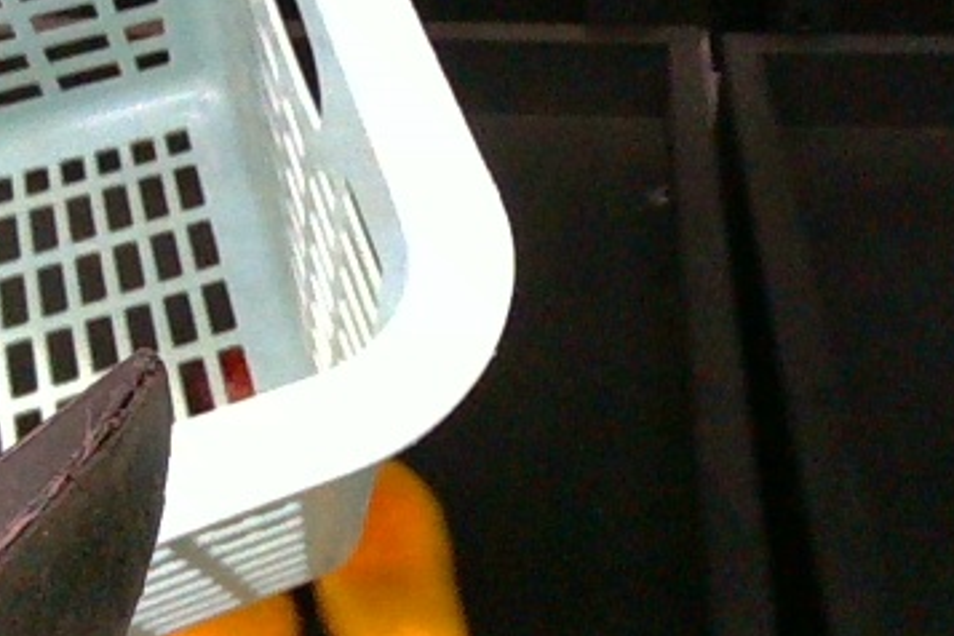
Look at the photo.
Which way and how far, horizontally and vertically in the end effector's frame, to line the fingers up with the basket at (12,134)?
left 21.0 cm, down 13.2 cm
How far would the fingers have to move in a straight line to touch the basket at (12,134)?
38.3 cm
